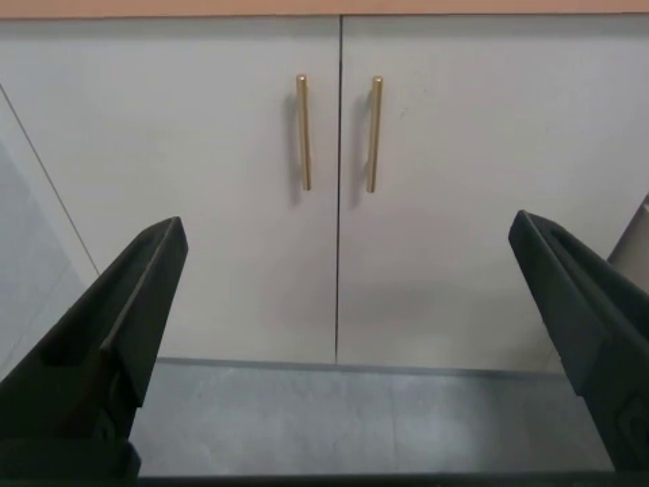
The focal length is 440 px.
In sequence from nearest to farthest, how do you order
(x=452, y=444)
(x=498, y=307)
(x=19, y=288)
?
(x=19, y=288), (x=498, y=307), (x=452, y=444)

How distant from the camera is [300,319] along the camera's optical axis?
2.667 ft

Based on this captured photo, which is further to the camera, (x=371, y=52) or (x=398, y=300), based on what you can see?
(x=398, y=300)

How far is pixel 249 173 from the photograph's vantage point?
58.0 cm

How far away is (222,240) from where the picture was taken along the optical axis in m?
0.671

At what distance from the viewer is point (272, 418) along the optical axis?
0.962 meters

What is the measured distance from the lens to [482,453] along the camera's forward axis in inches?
35.40

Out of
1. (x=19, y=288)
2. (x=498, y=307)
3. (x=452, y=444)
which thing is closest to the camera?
(x=19, y=288)

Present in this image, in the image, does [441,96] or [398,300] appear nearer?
[441,96]

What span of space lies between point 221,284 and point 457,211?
40.0 centimetres

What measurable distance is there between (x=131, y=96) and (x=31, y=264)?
0.308 meters

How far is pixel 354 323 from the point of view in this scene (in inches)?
32.04

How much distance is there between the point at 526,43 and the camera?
0.451 meters

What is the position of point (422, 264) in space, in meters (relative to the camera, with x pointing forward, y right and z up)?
(0.692, 0.153, -0.033)

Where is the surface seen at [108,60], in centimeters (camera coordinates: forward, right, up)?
(47.7, -23.7, 20.1)

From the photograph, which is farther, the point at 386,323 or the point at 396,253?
the point at 386,323

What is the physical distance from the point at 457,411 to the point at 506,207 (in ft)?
1.811

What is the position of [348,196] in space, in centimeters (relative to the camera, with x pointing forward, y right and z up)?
(60.2, 3.2, 6.3)

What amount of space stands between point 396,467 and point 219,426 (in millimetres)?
386

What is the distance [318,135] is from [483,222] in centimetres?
26.8

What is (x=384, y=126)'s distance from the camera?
525mm

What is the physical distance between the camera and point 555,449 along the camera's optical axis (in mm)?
901

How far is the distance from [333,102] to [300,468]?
725mm
